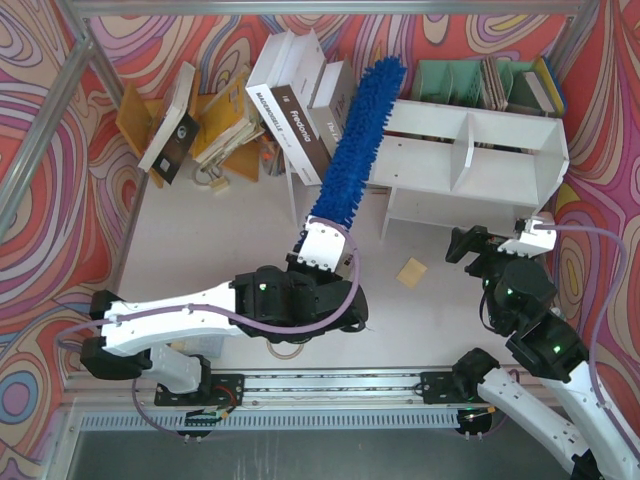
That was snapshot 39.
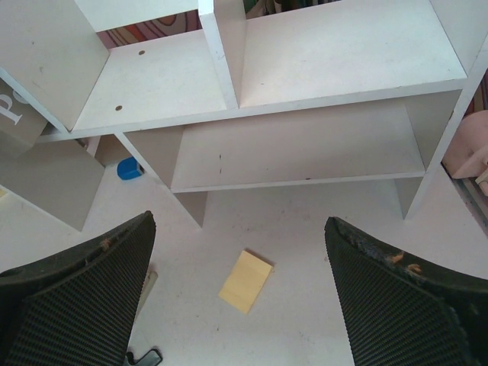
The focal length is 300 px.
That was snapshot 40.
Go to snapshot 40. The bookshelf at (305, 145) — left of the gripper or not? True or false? false
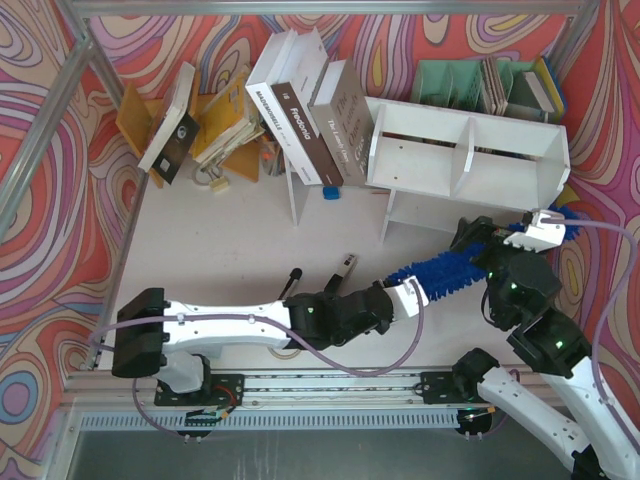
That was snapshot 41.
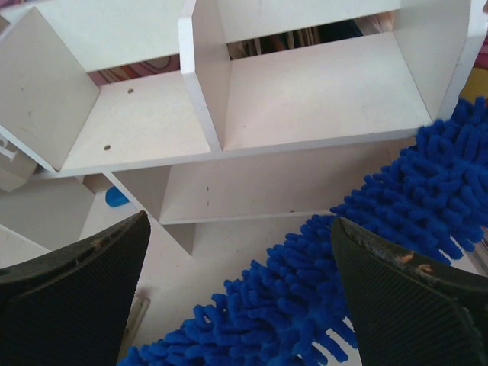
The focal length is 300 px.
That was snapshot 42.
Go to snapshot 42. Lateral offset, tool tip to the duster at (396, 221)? right by 10 centimetres
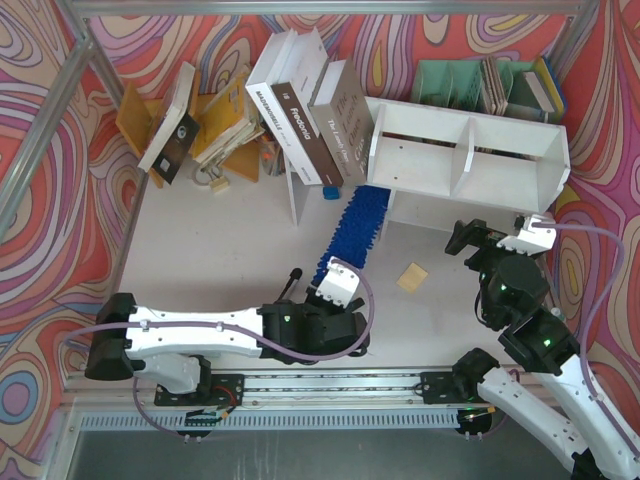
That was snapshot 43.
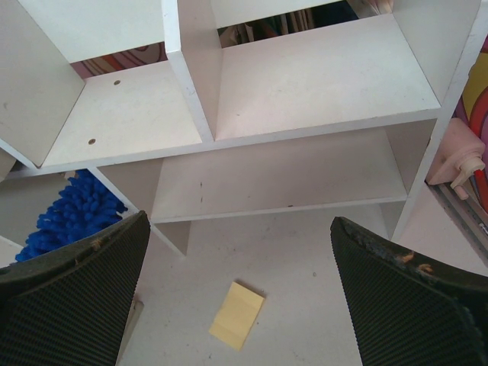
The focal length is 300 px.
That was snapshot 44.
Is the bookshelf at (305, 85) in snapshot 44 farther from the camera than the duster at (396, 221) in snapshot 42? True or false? true
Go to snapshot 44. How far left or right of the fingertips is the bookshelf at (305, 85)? right by 6 centimetres
